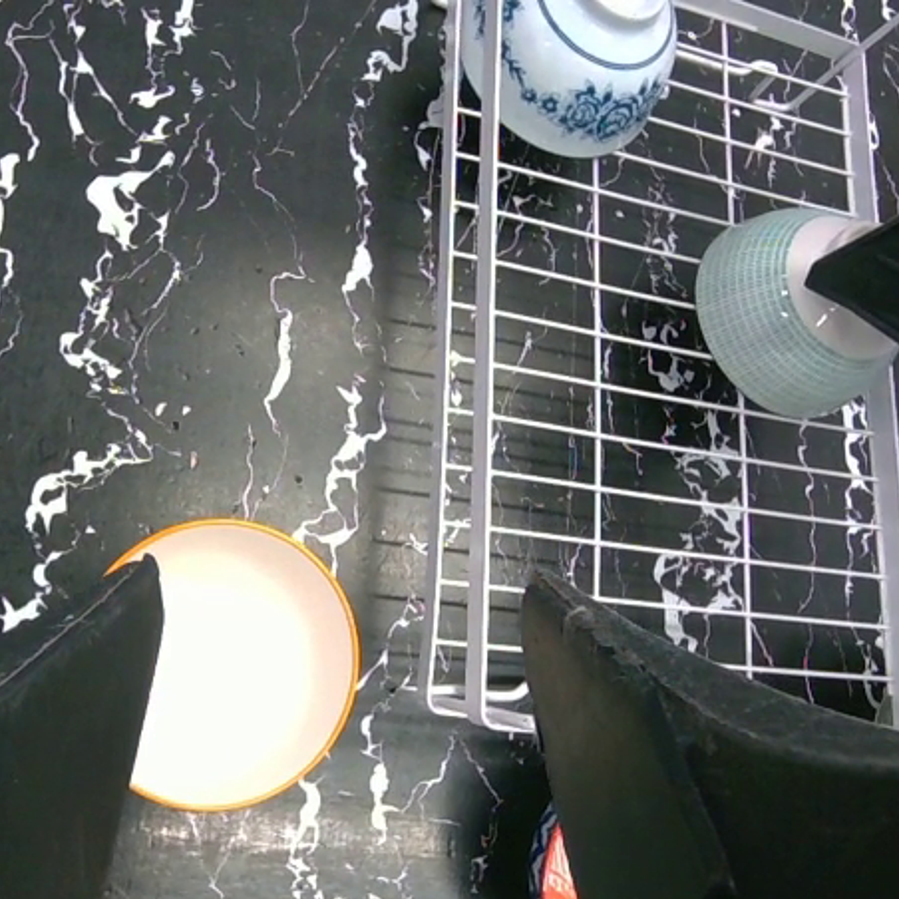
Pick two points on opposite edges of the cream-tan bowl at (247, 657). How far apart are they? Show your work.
True size ~ 11.1 cm
Opposite edges: (222, 518), (255, 805)
Size in the image = sqrt((255 - 222)**2 + (805 - 518)**2) = 289 px
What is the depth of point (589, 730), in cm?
10.5
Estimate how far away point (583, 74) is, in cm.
36.0
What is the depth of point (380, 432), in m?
0.393
